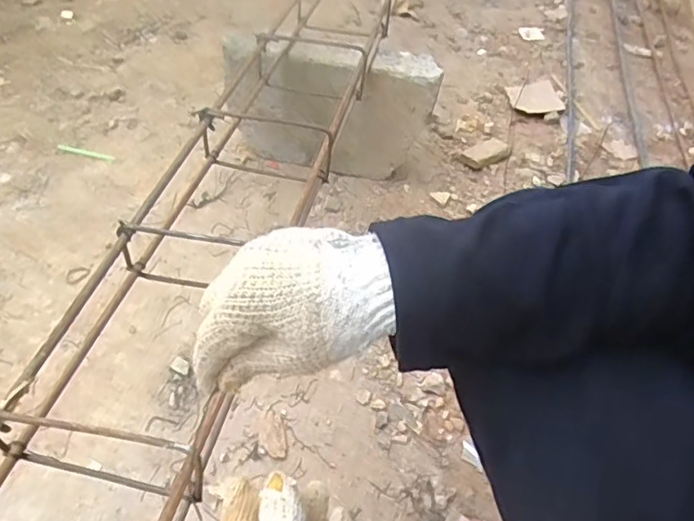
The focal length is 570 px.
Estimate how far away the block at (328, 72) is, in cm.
89.7
